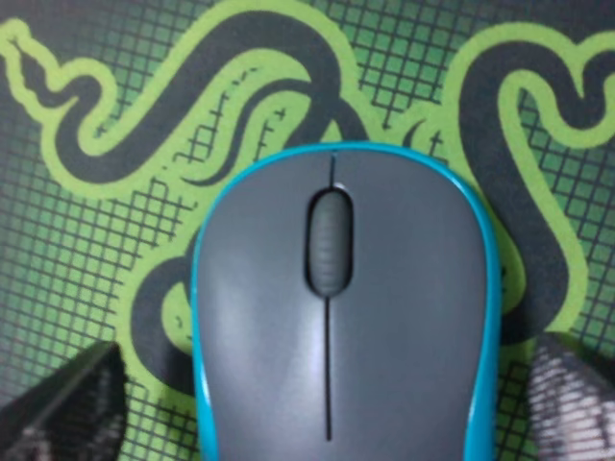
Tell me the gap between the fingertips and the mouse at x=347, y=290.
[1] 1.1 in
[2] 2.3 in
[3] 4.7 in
1
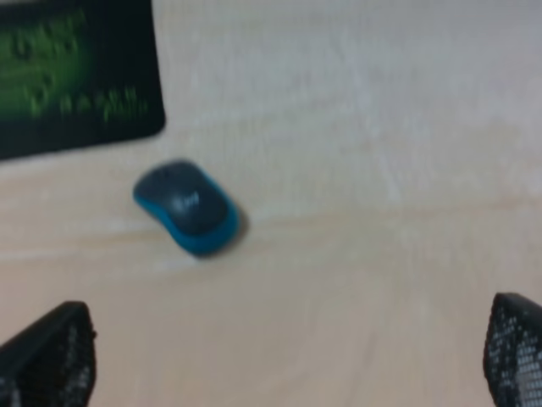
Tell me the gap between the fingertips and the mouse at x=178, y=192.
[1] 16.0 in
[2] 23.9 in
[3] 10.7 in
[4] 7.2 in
3
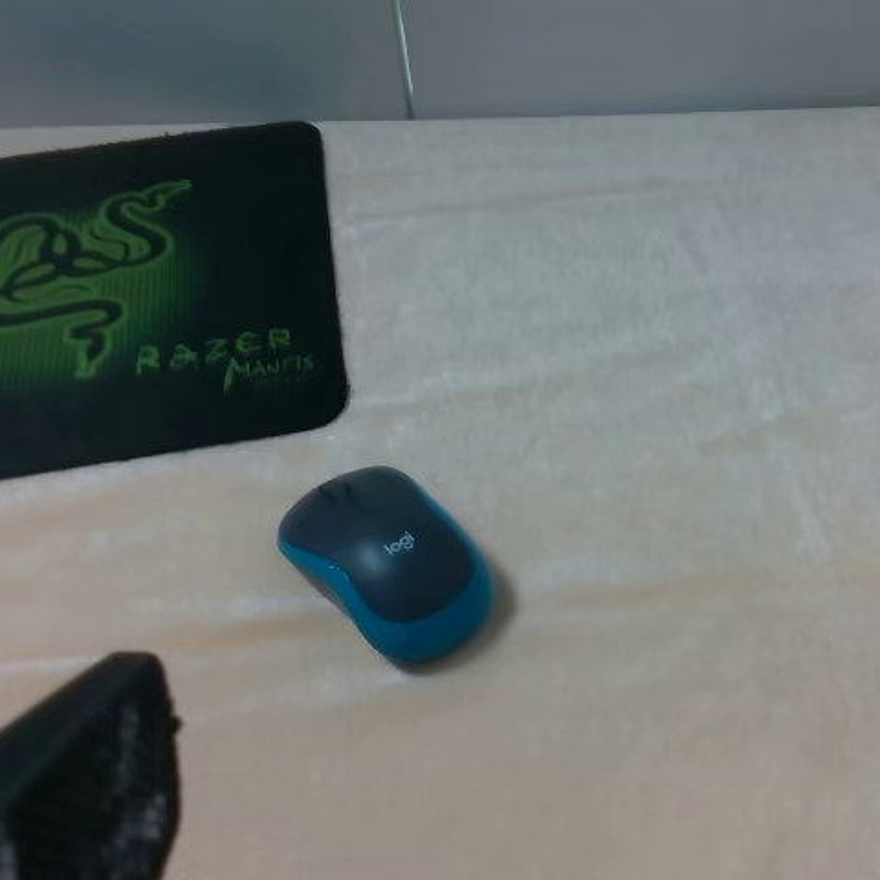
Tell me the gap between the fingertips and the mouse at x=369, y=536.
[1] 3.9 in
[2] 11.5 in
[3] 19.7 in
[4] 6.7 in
2
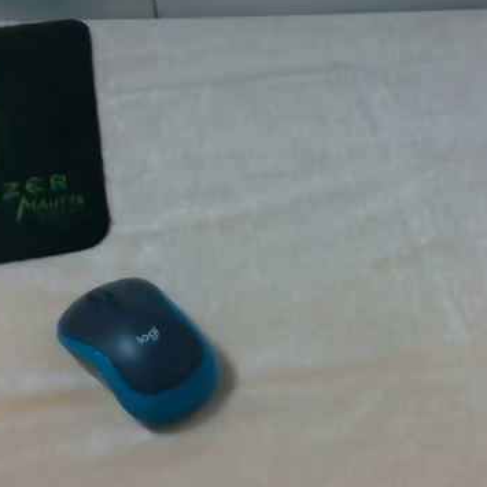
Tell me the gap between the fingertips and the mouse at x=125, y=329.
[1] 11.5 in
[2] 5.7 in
1
